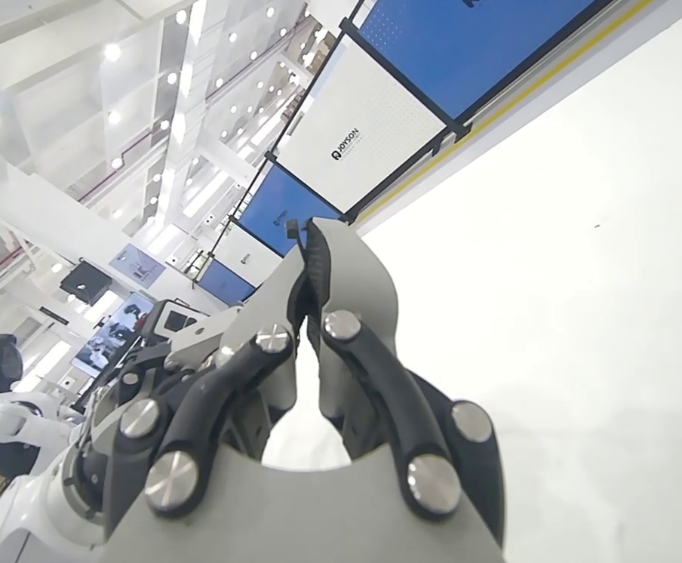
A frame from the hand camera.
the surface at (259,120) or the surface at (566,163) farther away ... surface at (259,120)
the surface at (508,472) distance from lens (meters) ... 0.2
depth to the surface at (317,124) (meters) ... 2.7
